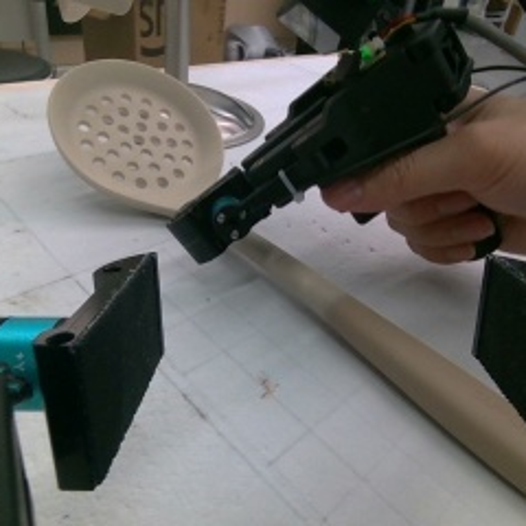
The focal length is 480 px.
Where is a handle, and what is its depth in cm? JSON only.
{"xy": [470, 410], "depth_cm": 16.5}
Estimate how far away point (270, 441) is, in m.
0.16
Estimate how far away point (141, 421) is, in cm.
16.0
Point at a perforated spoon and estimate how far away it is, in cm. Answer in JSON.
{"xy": [132, 126], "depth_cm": 28.7}
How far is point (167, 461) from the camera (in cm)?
14.9
